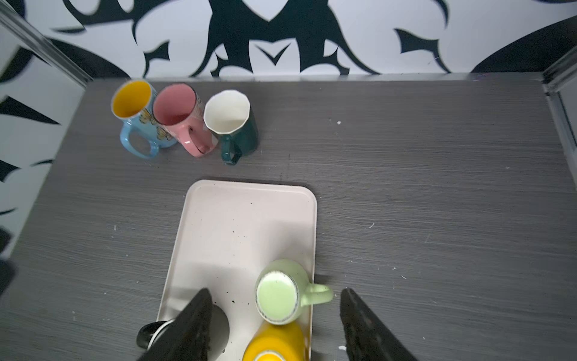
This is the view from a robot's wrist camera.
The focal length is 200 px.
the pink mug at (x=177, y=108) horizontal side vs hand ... left
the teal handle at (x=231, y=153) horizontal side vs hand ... left
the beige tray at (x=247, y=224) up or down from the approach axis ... down
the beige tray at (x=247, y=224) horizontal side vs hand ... left
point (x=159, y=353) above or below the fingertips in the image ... below
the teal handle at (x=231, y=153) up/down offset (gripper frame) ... down: 2.9 cm
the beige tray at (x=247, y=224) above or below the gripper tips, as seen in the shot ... above
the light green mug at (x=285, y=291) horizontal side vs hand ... right
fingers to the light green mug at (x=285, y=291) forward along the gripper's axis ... 11.1 cm
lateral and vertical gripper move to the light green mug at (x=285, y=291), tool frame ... right: 1.5 cm, down: 14.6 cm
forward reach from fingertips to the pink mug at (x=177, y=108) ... 35.9 cm
